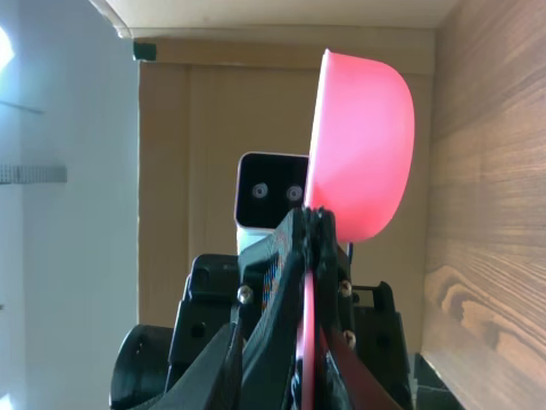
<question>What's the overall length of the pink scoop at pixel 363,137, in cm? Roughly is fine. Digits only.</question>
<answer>6</answer>
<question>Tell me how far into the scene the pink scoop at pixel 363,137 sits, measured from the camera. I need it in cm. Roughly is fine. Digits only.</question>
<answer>11</answer>
